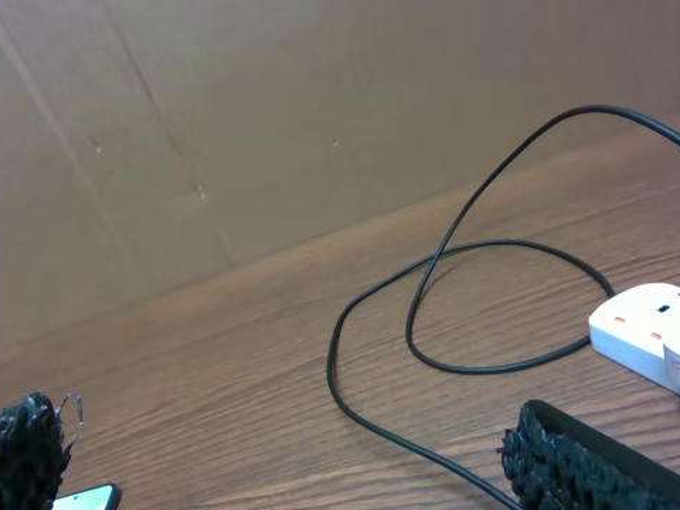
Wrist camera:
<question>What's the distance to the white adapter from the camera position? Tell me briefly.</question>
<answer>Looking through the camera, the white adapter is about 0.243 m away.</answer>
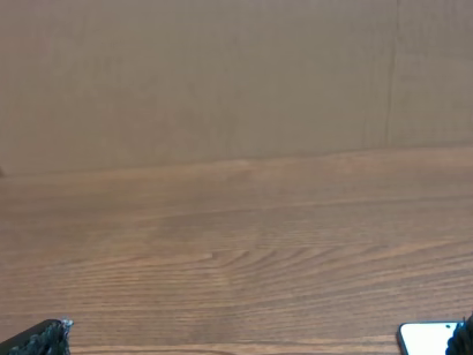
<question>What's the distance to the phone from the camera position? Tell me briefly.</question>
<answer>Looking through the camera, the phone is about 0.287 m away.</answer>
